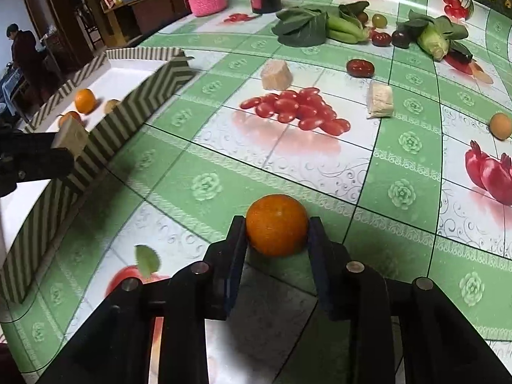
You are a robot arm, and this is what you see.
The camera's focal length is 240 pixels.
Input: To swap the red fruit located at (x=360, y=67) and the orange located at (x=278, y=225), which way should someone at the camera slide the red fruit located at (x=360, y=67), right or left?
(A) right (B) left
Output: B
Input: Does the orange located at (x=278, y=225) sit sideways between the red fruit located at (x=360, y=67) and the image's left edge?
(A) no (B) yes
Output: B
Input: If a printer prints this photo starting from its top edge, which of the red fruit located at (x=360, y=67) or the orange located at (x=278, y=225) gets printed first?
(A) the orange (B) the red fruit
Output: B
